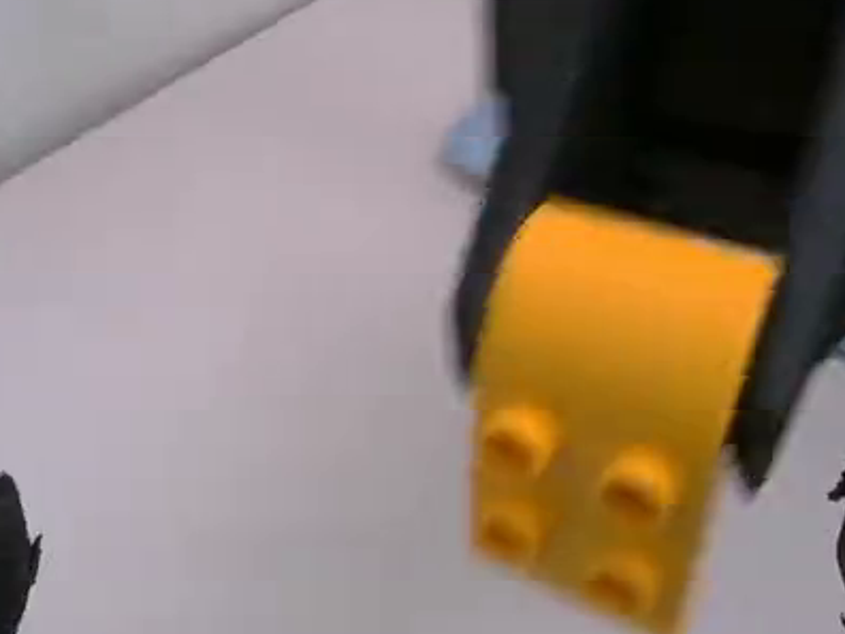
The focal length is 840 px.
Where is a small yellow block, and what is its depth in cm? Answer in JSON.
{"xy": [611, 344], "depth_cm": 9.7}
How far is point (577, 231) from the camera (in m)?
0.104
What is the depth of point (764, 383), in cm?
9.2
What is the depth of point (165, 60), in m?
0.591
